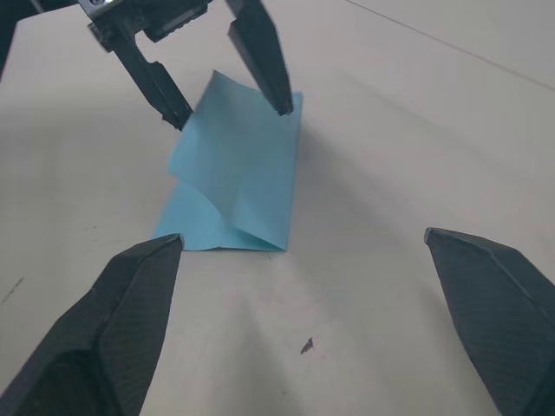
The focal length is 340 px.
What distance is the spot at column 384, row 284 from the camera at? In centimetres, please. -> 14.5 centimetres
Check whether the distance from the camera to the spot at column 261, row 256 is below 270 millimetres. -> Yes
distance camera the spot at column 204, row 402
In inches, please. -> 4.9 inches
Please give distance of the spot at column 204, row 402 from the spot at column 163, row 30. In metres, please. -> 0.171 metres
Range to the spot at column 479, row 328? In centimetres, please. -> 7.6 centimetres
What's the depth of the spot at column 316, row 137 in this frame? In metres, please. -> 0.216 metres
